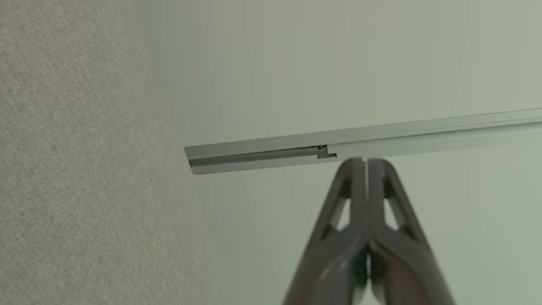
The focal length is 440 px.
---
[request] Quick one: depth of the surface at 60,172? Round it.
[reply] 11 inches
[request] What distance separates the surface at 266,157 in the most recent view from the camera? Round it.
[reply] 33 inches
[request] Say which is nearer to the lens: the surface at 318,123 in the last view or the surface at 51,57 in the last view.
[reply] the surface at 51,57 in the last view
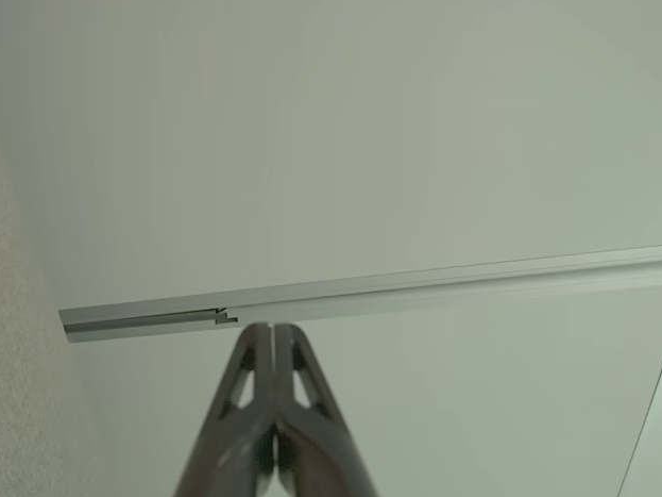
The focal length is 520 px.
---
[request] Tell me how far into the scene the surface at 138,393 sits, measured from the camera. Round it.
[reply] 32 inches
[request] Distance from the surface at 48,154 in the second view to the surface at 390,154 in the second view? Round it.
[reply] 17 inches
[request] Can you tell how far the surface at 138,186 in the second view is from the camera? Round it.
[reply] 26 inches
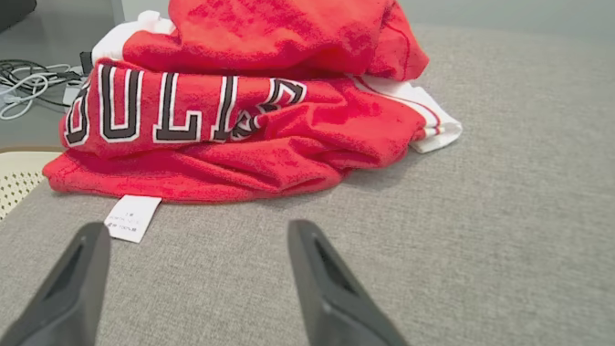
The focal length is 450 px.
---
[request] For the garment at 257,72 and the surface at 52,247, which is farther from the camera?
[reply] the garment at 257,72
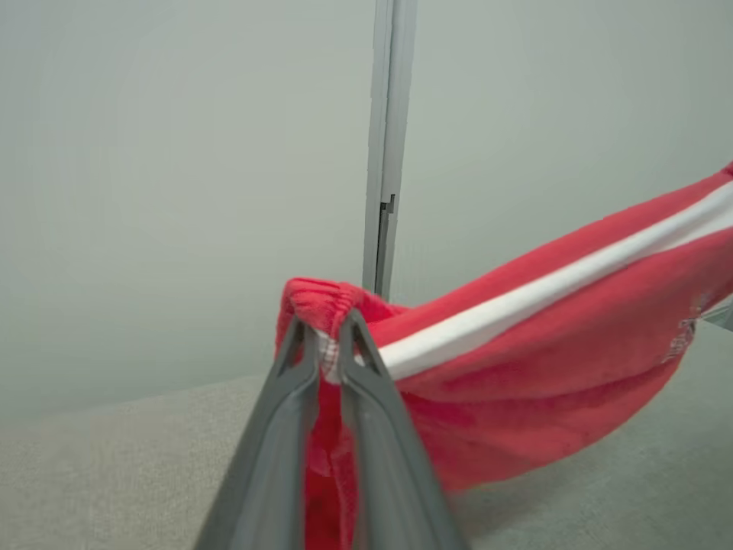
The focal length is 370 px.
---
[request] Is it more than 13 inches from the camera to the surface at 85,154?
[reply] yes
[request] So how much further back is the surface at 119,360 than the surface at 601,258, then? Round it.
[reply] 17 inches
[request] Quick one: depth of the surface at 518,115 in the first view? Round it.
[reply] 27 inches
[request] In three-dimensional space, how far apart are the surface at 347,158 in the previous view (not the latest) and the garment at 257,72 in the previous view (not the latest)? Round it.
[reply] 3 inches
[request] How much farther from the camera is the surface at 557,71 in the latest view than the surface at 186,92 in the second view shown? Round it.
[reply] 4 inches
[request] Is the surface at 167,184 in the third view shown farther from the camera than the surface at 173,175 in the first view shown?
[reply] no
